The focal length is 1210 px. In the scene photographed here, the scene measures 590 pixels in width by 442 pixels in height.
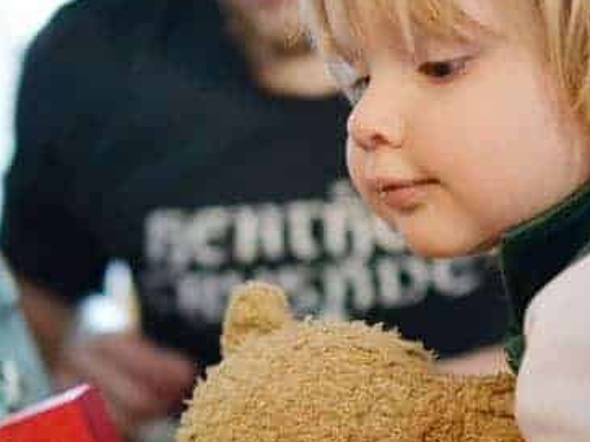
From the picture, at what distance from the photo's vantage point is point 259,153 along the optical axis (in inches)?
48.5

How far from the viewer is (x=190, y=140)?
125 centimetres

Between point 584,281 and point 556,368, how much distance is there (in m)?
0.04

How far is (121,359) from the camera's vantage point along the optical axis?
1.16 meters

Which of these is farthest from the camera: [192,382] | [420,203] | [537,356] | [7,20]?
[7,20]

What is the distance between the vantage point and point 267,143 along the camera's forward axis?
4.05ft

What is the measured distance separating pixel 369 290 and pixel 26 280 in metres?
0.37

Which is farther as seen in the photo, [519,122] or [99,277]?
[99,277]

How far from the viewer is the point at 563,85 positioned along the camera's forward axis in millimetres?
609

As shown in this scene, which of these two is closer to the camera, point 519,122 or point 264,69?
point 519,122

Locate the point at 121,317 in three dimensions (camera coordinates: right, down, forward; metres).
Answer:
(-0.22, 0.12, 1.53)

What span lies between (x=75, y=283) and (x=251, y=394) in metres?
0.69

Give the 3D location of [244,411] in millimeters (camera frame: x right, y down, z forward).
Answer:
(-27, 102, 638)

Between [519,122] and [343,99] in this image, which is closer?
[519,122]

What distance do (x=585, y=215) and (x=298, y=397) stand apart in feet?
0.56

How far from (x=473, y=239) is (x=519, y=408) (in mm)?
120

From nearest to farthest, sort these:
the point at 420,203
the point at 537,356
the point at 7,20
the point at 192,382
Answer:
1. the point at 537,356
2. the point at 420,203
3. the point at 192,382
4. the point at 7,20

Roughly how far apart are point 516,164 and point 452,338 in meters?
0.58

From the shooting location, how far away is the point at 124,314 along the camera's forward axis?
1.52m

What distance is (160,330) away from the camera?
1.26 meters

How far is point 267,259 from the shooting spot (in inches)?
45.7

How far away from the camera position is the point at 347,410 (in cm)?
63

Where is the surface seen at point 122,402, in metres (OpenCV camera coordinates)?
(-0.16, 0.17, 1.13)
